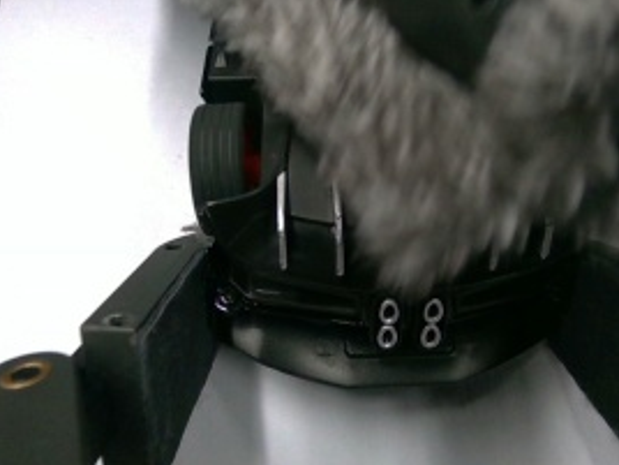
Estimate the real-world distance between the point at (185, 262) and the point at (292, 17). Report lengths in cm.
3.7

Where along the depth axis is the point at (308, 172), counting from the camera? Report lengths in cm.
7.5

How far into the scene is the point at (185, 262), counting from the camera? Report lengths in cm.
7.5

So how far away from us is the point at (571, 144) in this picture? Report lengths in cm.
5.9

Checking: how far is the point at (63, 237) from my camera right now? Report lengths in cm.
11.6

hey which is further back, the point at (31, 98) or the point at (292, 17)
point at (31, 98)

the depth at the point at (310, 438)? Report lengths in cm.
9.5

